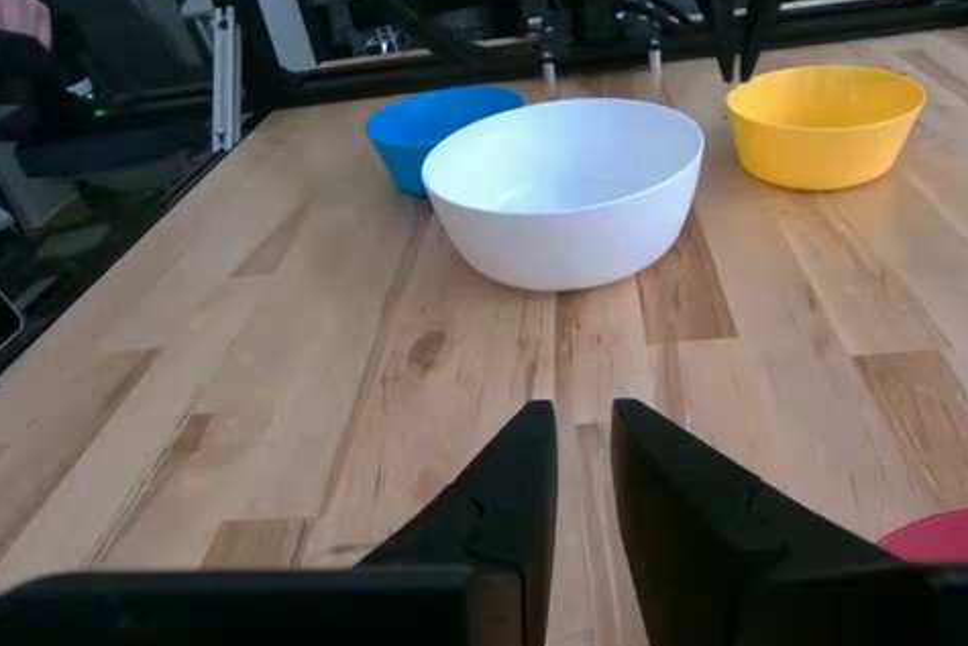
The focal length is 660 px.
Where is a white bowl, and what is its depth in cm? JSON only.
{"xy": [563, 178], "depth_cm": 43.7}
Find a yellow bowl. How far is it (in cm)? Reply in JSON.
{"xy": [826, 153], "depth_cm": 38.6}
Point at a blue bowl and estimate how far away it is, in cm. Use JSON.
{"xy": [414, 123], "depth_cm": 50.1}
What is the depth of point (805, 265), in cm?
34.9
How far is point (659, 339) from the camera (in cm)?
31.7
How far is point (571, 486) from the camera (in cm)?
25.4
